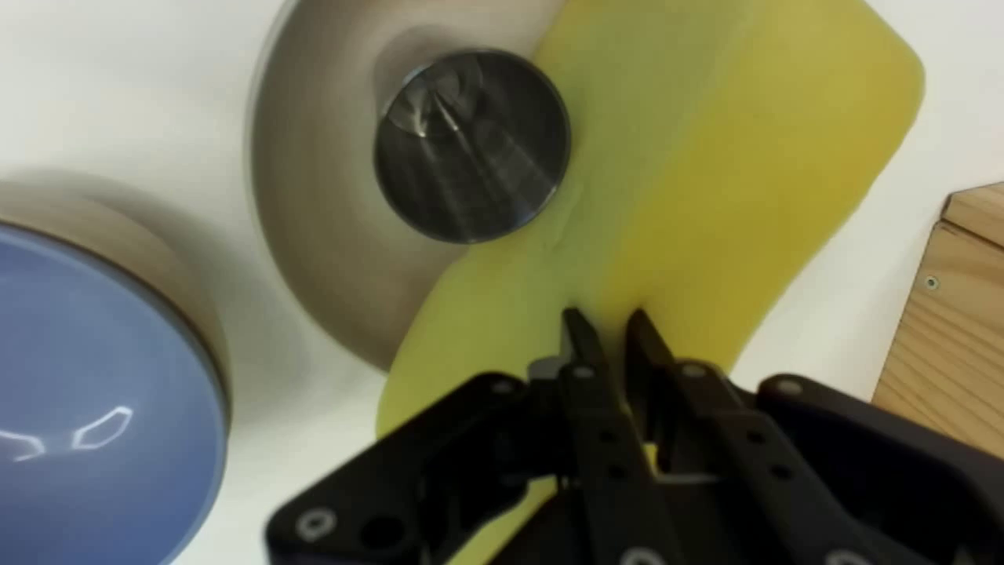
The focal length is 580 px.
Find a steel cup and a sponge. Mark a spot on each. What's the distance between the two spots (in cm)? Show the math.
Steel cup: pixel (470, 148), depth ≈ 17.5 cm
Sponge: pixel (753, 173), depth ≈ 14.5 cm
Difference across the image ≈ 7.4 cm
Depth difference = 17.5 − 14.5 = 3.0 cm
Straight-line distance = √(difference across the image² + depth difference²) = √(7.4² + 3.0²) = 8.0 cm
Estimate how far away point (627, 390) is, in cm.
15.6
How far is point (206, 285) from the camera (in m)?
0.27
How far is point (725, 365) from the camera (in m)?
0.17
